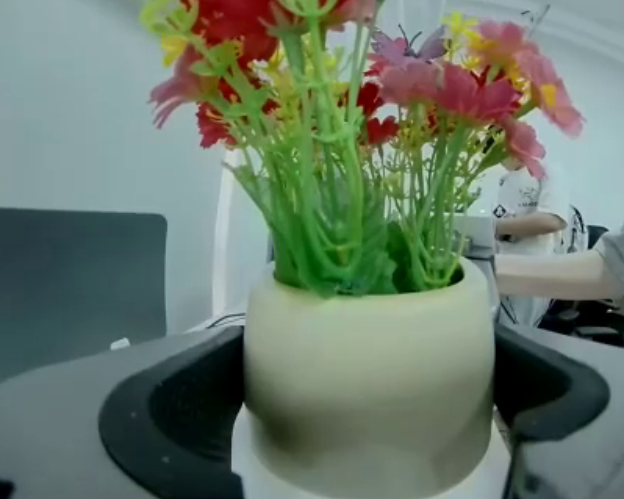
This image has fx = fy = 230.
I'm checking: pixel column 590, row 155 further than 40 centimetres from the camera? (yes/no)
yes
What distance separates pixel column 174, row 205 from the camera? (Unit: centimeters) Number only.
71
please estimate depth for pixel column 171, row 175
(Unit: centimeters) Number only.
68
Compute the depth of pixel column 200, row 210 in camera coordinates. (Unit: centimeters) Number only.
82
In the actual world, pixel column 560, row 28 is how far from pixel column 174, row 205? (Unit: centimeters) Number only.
304
